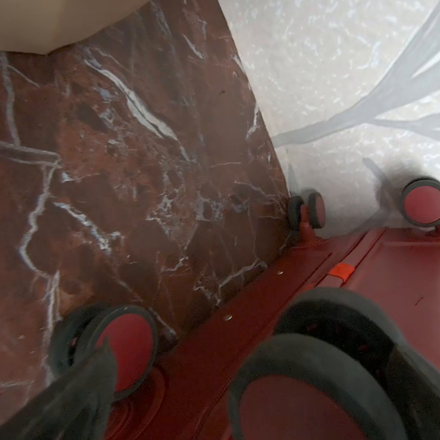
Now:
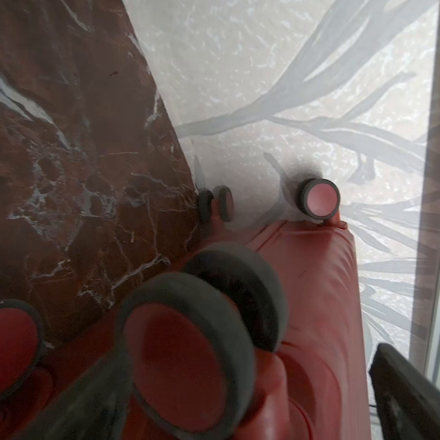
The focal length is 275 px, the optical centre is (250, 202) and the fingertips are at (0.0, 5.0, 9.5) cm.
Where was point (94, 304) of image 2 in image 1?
[205, 299]
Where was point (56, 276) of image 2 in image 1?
[178, 271]
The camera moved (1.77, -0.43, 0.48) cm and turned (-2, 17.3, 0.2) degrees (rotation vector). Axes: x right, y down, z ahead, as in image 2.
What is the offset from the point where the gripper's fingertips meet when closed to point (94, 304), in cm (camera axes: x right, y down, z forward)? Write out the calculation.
Match in image 1: (205, 299)
Lens distortion: small
Corrected for the turn = (205, 299) rotated by (2, -17.3, -0.2) degrees = (114, 298)
Parallax in x = 114 - 94 = 20 px
Pixels from centre = 114 - 250 = -136 px
Depth = (focal length * move right - pixels from centre * move ahead) / parallax = (275 * 1.77 - (-136) * 0.48) / 20 = (486.75 - (-65.28)) / 20 = 552.03 / 20 = 27.6 cm
Right of the camera: about -15.7 cm
Down from the camera: about 9.6 cm
Offset = (right, down, depth) - fingertips = (-15.7, 9.6, 27.6) - (0.0, 5.0, 9.5) = (-15.7, 4.6, 18.1) cm
Between the fingers? no
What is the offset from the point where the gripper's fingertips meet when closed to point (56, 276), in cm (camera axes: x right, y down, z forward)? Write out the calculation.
Match in image 1: (178, 271)
Lens distortion: small
Corrected for the turn = (178, 271) rotated by (2, -17.3, -0.2) degrees = (80, 270)
Parallax in x = 80 - 56 = 24 px
Pixels from centre = 80 - 250 = -170 px
Depth = (focal length * move right - pixels from centre * move ahead) / parallax = (275 * 1.77 - (-170) * 0.48) / 24 = (486.75 - (-81.6)) / 24 = 568.35 / 24 = 23.7 cm
Right of the camera: about -16.7 cm
Down from the camera: about 6.0 cm
Offset = (right, down, depth) - fingertips = (-16.7, 6.0, 23.7) - (0.0, 5.0, 9.5) = (-16.7, 1.0, 14.2) cm
Between the fingers? no
